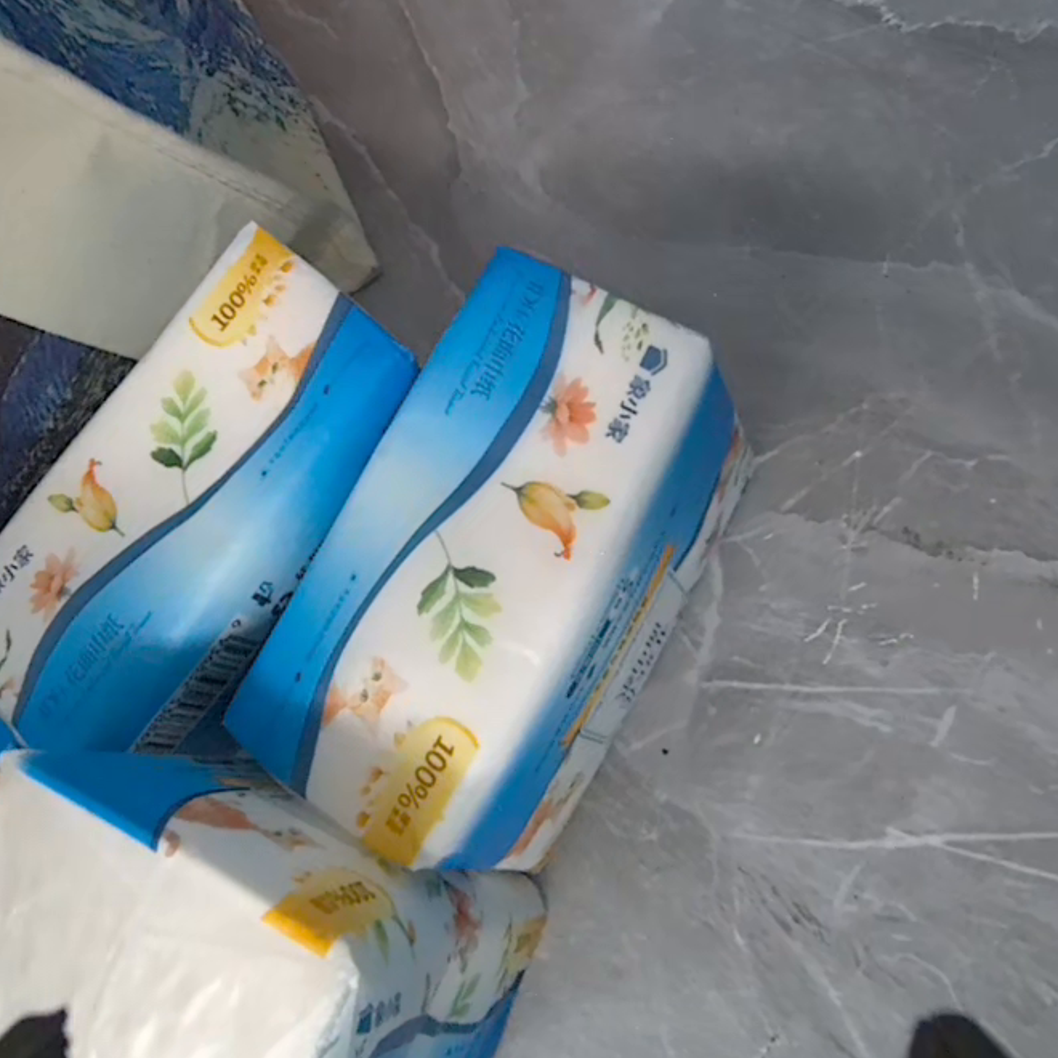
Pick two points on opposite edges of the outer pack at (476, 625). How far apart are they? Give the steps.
Actual size ≈ 12.9 cm
Opposite edges: (359, 836), (651, 314)
Size in the image = sqrt((651 - 359)^2 + (836 - 314)^2) = 598 px
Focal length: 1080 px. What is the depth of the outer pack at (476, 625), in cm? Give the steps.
Distance from the camera = focal length * actual size / size in the image = 1080 * 12.9 / 598 = 23.3 cm
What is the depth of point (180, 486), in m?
0.281
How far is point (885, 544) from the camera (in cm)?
30.8
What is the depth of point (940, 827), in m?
0.286
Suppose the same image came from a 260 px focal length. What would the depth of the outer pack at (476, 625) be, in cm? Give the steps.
Distance from the camera = focal length * actual size / size in the image = 260 * 12.9 / 598 = 5.6 cm
